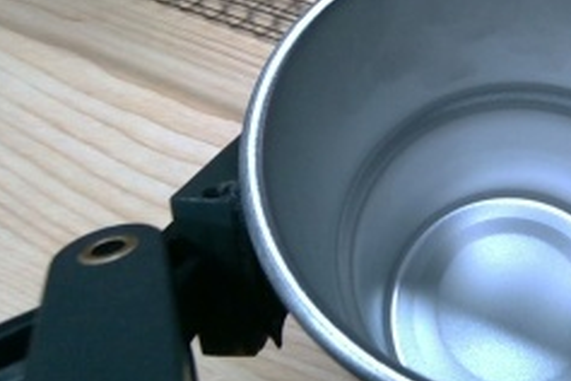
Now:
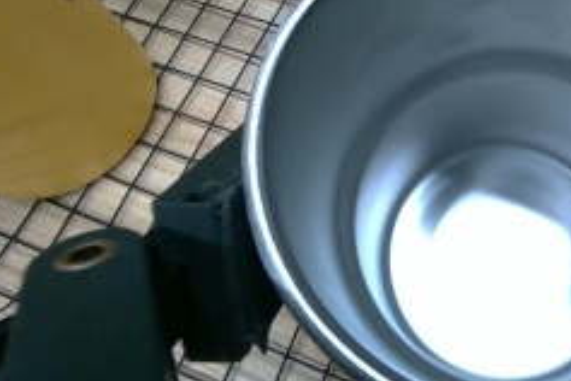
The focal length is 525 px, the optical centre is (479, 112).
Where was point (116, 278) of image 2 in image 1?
on the gripper
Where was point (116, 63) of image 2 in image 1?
out of view
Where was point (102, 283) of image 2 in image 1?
on the gripper
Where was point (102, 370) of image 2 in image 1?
on the gripper
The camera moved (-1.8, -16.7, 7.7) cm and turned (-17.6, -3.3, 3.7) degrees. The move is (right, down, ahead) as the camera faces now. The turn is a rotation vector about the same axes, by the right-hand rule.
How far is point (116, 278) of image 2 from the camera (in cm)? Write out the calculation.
In image 1: it moves with the camera, so can't triangulate
Depth by eye ≈ 5.6 cm
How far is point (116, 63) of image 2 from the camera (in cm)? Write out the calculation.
In image 1: out of view, so can't triangulate
Depth by eye ≈ 14.6 cm
